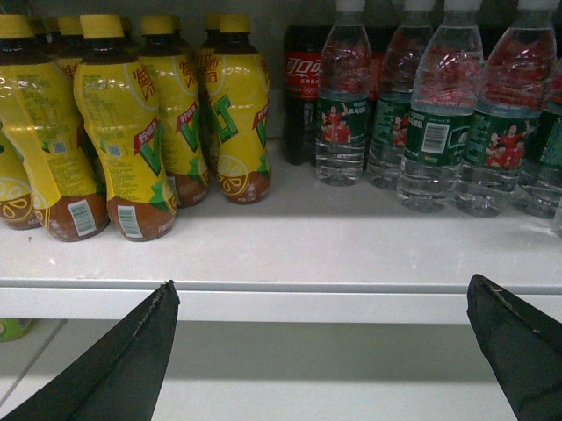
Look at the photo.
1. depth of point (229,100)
0.359 metres
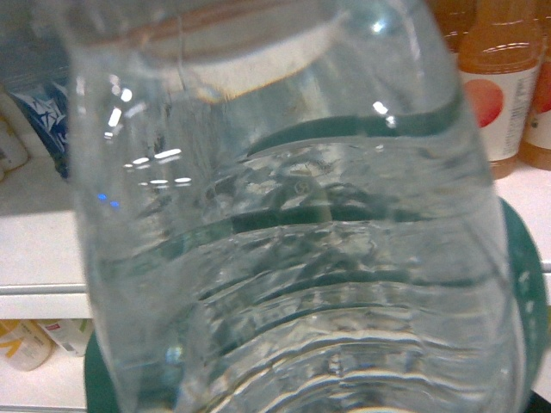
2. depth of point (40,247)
0.418 metres
